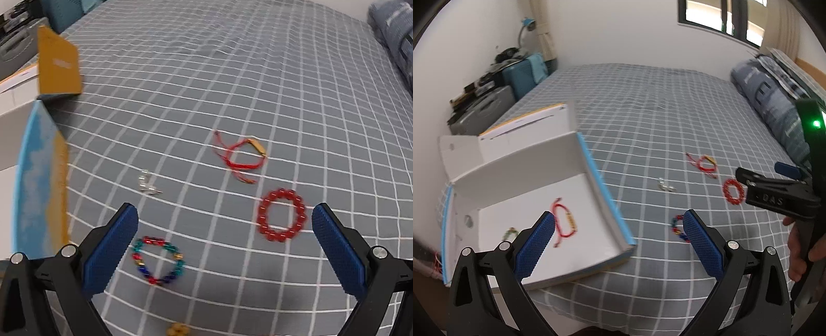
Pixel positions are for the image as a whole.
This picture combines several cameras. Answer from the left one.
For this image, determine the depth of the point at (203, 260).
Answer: 24.6cm
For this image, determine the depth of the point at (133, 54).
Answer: 54.8cm
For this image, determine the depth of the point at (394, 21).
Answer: 44.0cm
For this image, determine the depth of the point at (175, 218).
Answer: 27.6cm
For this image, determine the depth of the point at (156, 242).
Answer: 25.8cm
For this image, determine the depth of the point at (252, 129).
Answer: 36.6cm
